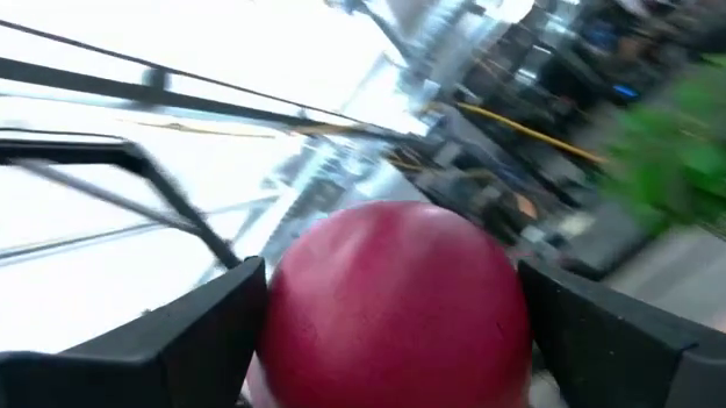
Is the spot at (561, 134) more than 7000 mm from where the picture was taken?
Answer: nope
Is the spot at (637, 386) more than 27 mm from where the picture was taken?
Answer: yep
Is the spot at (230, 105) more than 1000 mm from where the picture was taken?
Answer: yep
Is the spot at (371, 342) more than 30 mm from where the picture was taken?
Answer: yep
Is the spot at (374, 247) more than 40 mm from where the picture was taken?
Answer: yep
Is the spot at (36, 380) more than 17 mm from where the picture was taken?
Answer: yep
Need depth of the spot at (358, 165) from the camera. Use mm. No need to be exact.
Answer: The camera is separated from the spot at (358, 165) by 4850 mm.
